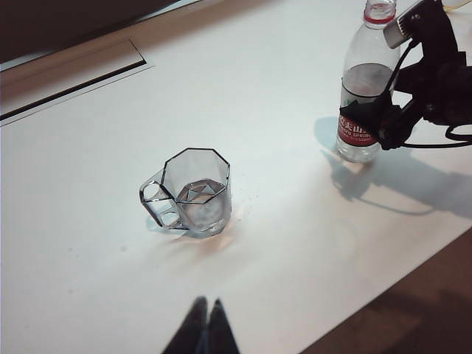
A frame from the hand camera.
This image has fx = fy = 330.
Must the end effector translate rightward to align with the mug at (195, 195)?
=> No
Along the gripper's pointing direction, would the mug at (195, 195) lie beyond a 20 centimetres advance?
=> Yes
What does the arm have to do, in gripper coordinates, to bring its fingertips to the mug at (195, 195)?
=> Left: 6.0 centimetres, down: 17.1 centimetres, forward: 33.5 centimetres
